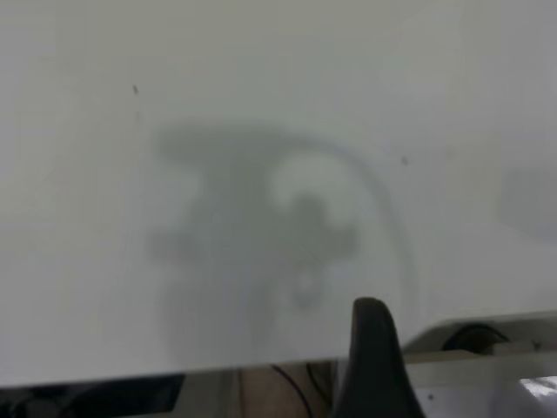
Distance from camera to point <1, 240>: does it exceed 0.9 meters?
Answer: No.
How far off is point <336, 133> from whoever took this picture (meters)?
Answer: Estimated at 0.411 meters.
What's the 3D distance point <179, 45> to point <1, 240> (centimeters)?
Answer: It comes to 20.1 centimeters.
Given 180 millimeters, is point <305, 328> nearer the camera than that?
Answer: No.
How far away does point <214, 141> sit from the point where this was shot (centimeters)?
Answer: 40.9 centimeters, roughly.
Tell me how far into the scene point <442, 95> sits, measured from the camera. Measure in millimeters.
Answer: 411 millimeters from the camera.
